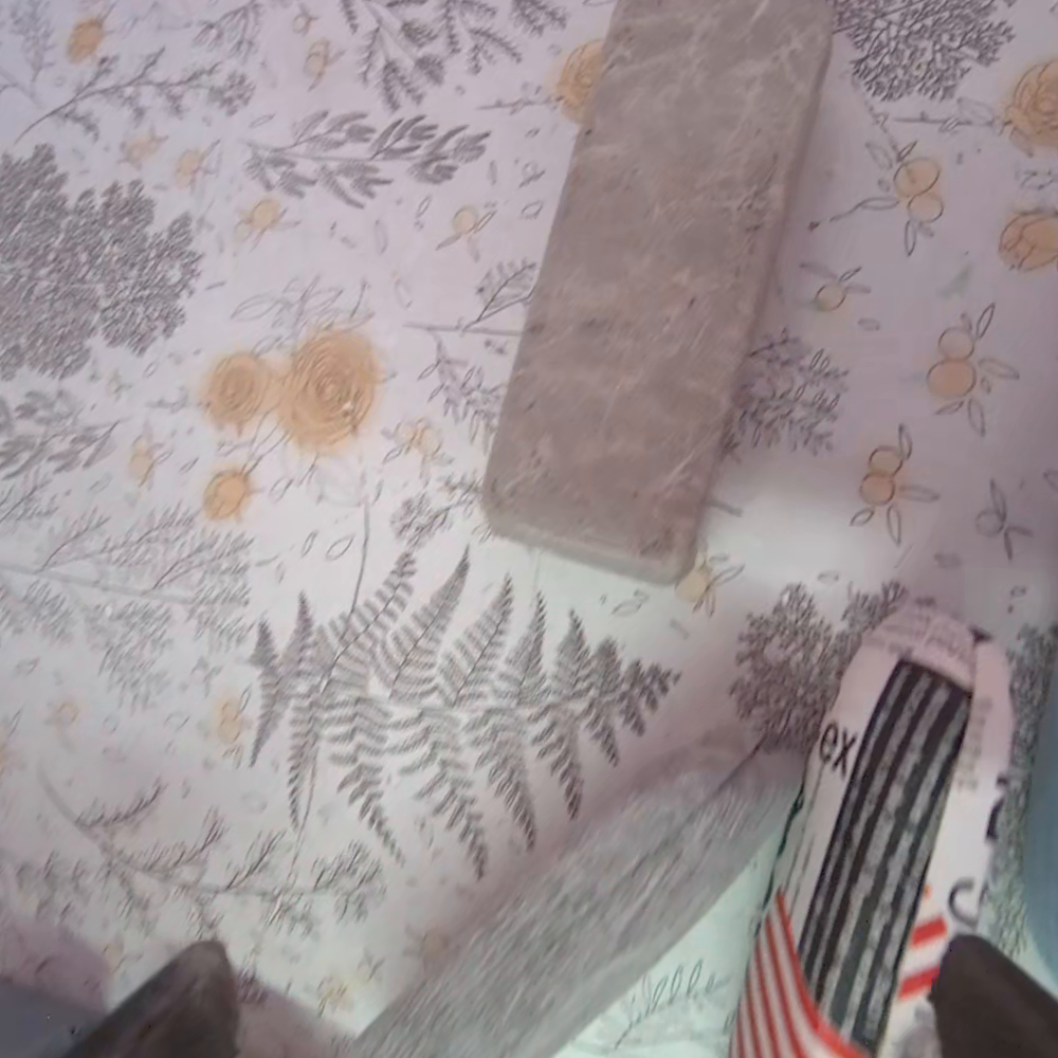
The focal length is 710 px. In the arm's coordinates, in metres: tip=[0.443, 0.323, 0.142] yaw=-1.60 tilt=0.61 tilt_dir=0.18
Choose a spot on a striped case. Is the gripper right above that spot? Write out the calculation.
Striped case: pixel (874, 839)
Going straight down, the gripper lands at: (636, 845)
Offset right in the image ≈ 0.056 m
Offset up in the image ≈ 0.007 m
Image right, in the arm's axes = (cos(yaw), sin(yaw)) = (cos(-1.60), sin(-1.60)) = (-0.029, -1.000)
Image up, in the arm's axes = (-sin(yaw), cos(yaw)) = (1.000, -0.029)
Move = offset right · image right + offset up · image up = 0.056 · (-0.029, -1.000) + 0.007 · (1.000, -0.029) = (0.005, -0.056) m
Goal = tip + move = (0.443, 0.323) + (0.005, -0.056) = (0.448, 0.267) m
Distance to move = √(0.005² + (-0.056)²) = 0.056 m
Lined up (within 0.02 m)? 0.056 ≥ 0.02, so no
